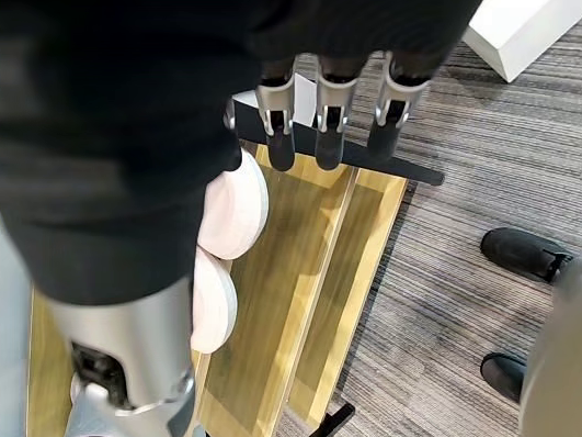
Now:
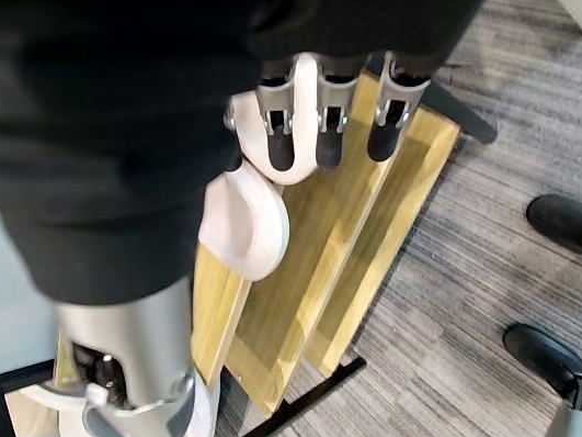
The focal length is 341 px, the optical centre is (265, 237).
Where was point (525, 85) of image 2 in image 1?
[462, 131]
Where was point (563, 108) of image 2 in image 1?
[499, 148]
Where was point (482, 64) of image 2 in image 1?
[422, 116]
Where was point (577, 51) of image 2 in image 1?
[503, 98]
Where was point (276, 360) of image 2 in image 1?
[256, 421]
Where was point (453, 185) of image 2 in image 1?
[412, 224]
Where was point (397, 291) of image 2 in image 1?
[375, 331]
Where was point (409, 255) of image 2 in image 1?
[382, 294]
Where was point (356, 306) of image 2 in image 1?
[337, 350]
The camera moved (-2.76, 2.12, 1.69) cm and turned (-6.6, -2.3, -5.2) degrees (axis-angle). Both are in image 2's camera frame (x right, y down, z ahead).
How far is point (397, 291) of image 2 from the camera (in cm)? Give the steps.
Same point in image 1: (375, 331)
Lens distortion: small
With the camera's turn undone = (375, 331) rotated by (6.6, 2.3, 5.2) degrees = (380, 301)
Parallax in x = 380 - 397 = -17 px
Pixels from centre = 380 - 265 = 115 px
Depth = (focal length * move right - pixels from centre * move ahead) / parallax = (341 * (-2.76) - 115 * 1.69) / (-17) = (-941.16 - 194.35) / (-17) = -1135.51 / (-17) = 66.8 cm
